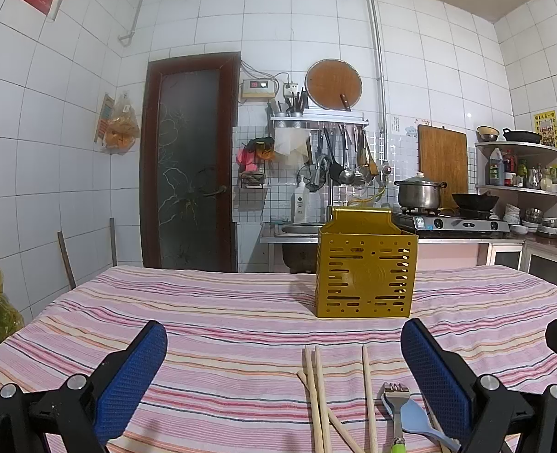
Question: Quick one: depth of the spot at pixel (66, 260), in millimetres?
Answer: Around 1185 mm

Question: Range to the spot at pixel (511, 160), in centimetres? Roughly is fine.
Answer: Around 152 cm

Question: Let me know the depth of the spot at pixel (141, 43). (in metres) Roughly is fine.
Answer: Around 1.59 m

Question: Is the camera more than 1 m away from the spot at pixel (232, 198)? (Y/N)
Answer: Y

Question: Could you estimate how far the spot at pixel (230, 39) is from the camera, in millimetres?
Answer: Around 1618 mm

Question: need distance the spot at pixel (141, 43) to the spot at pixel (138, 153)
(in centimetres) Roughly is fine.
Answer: Around 87 cm

